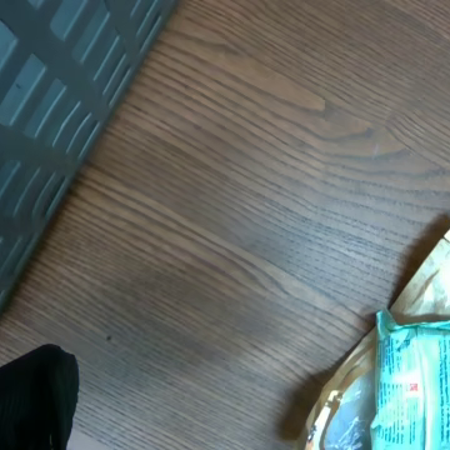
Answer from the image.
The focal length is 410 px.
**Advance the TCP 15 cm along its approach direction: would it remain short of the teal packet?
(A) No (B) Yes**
(A) No

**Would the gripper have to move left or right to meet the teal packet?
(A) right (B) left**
(A) right

